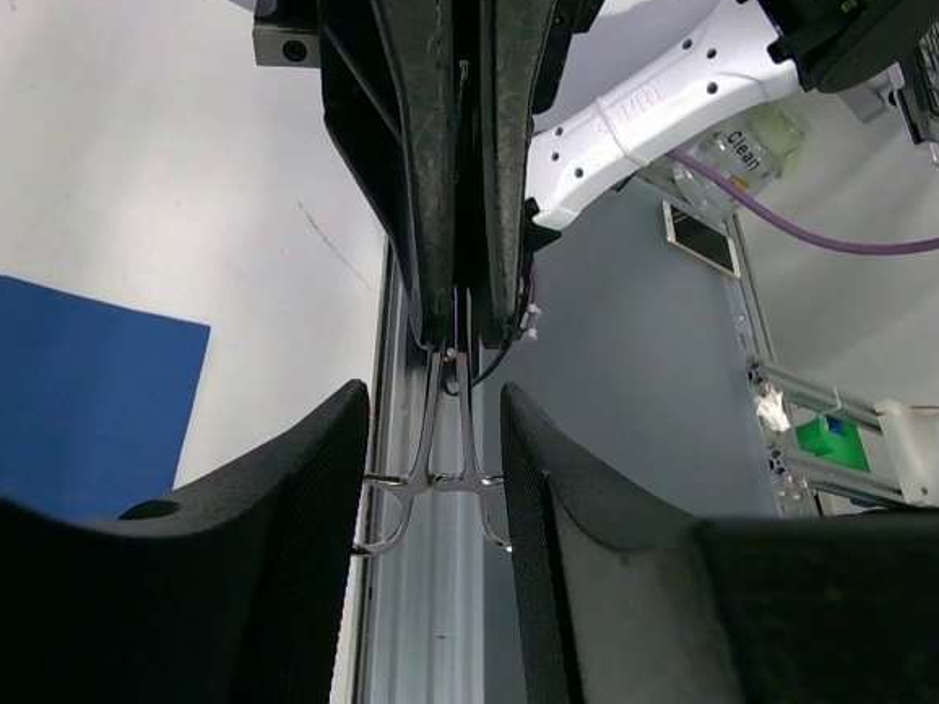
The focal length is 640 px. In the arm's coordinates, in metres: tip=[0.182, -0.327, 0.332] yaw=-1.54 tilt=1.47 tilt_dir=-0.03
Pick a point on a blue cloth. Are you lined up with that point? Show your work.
Blue cloth: pixel (67, 391)
Spot straight below the gripper: (181, 589)
Gap right in the picture ~ -0.095 m
Gap up in the picture ~ 0.107 m
Picture right, in the arm's axes = (cos(yaw), sin(yaw)) = (cos(-1.54), sin(-1.54)) = (0.031, -1.000)
Picture up, in the arm's axes = (-sin(yaw), cos(yaw)) = (1.000, 0.031)
Move = gap right * picture right + gap up * picture up = -0.095 * (0.031, -1.000) + 0.107 * (1.000, 0.031) = (0.104, 0.098) m
New position = tip + move = (0.182, -0.327) + (0.104, 0.098) = (0.286, -0.229) m
Distance to move = sqrt(0.104**2 + 0.098**2) = 0.143 m
Lined up (within 0.02 m)? 0.143 >= 0.02, so no
